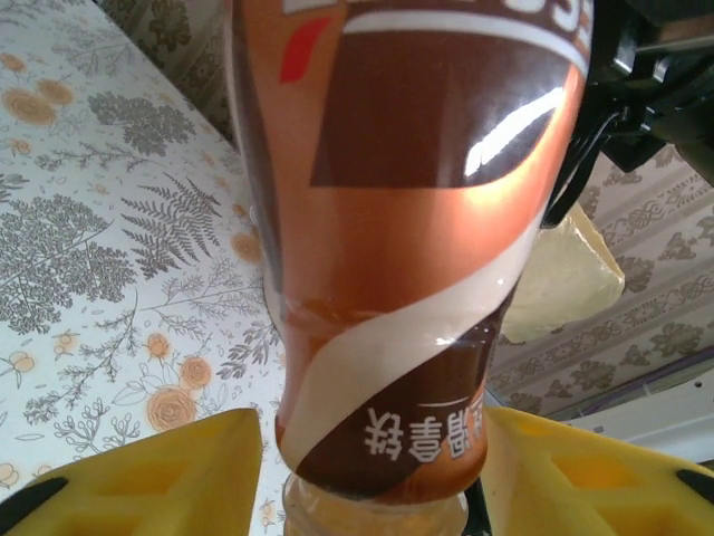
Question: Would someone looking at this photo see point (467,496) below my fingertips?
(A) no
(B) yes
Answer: (B) yes

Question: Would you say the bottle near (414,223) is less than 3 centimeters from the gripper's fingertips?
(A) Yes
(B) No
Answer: (B) No

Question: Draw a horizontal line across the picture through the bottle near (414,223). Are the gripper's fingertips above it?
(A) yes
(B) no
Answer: (B) no

